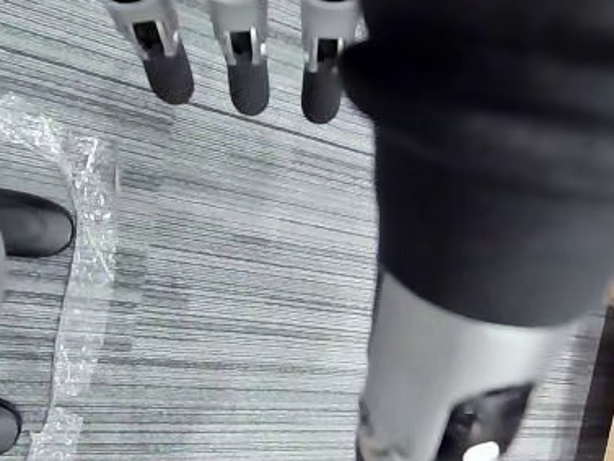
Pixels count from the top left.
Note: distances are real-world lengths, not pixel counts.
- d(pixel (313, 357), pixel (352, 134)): 12.1 inches
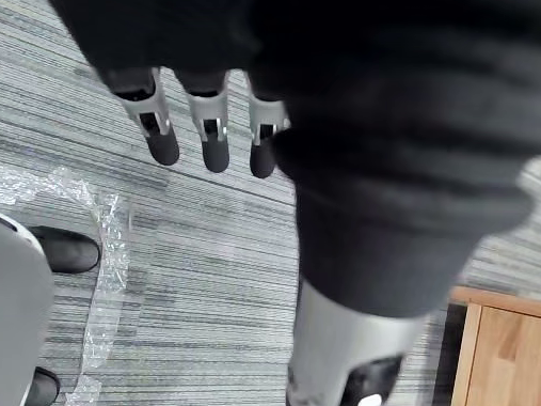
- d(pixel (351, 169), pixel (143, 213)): 21.3 inches
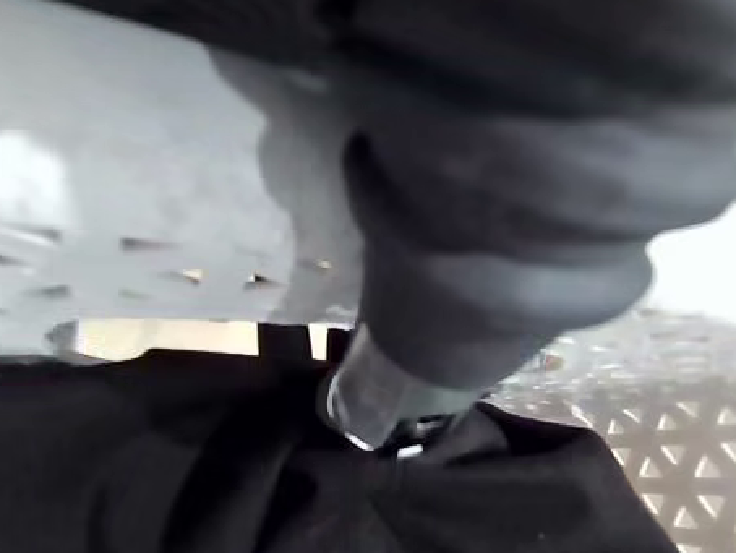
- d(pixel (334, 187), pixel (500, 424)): 3.3 inches
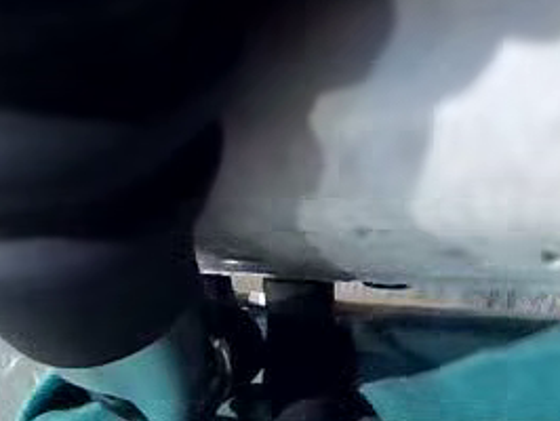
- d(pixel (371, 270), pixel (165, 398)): 1.3 inches
